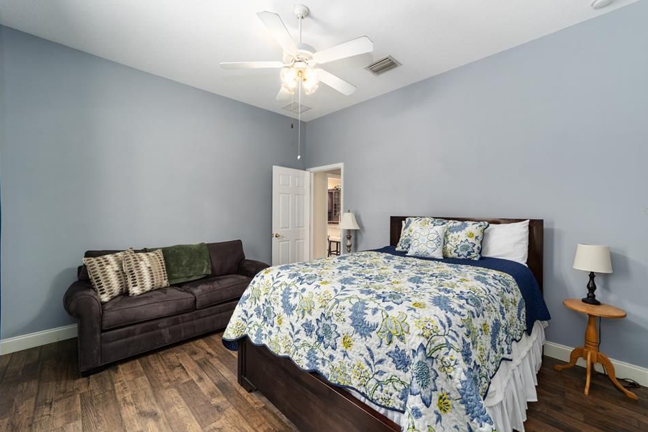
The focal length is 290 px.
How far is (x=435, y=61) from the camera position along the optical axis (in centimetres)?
313

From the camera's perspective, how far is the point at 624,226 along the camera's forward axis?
226 cm

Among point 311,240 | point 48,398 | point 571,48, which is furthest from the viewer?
point 311,240

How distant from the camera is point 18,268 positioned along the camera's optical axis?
2814mm

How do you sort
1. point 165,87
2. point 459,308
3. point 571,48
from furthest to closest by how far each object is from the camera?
point 165,87 → point 571,48 → point 459,308

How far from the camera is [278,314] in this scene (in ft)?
6.19

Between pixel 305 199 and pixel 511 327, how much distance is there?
12.4 ft

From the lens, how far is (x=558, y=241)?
8.46 feet

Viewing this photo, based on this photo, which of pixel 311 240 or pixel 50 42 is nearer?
pixel 50 42

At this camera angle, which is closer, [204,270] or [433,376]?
[433,376]

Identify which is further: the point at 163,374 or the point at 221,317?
the point at 221,317

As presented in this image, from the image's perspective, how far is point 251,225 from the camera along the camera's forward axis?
460 cm

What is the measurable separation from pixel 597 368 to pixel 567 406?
2.52 ft

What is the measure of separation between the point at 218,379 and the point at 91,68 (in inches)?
136

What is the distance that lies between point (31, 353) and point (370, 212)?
3948 mm

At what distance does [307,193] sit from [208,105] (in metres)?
2.07

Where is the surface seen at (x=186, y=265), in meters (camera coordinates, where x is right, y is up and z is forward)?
(-1.62, -0.58, 3.46)

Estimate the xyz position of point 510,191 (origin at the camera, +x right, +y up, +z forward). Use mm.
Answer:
(1908, 251, 2879)

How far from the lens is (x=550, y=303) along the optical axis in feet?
8.62

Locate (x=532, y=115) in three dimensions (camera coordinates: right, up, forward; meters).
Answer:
(2.04, 0.98, 2.72)

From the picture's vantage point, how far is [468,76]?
3.16m

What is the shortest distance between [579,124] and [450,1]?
5.12 ft

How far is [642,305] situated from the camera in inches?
86.2
